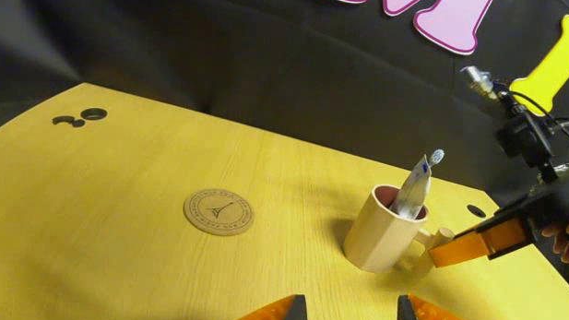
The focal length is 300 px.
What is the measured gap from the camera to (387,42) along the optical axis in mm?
479

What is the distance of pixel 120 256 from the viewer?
0.820 feet

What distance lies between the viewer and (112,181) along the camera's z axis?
13.64 inches

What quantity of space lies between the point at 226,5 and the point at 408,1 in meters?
0.318

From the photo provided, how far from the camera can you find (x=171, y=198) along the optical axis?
1.192 ft

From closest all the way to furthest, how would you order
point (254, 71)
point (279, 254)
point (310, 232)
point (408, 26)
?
point (279, 254) → point (310, 232) → point (408, 26) → point (254, 71)

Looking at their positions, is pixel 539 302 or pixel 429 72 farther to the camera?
pixel 429 72

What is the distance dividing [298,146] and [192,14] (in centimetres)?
37.7

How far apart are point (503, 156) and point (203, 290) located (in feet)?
2.479

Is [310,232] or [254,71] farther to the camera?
[254,71]

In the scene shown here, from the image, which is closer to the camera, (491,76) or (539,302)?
(539,302)

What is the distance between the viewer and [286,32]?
0.484m

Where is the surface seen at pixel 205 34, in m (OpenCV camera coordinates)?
(-0.160, -0.258, 0.492)

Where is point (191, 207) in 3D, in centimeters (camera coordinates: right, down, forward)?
(-12.2, 6.6, 36.3)

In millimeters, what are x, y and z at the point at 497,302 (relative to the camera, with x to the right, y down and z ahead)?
(294, 239, 297)

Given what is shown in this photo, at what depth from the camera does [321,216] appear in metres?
0.436

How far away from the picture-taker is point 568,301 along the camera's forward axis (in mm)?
299

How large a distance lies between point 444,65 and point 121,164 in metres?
0.597

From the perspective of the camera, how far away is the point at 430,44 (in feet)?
1.536

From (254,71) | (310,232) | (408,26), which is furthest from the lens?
(254,71)

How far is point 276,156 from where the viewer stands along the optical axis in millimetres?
567

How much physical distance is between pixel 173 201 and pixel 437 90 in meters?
0.531

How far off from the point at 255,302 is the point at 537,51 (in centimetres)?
73.2
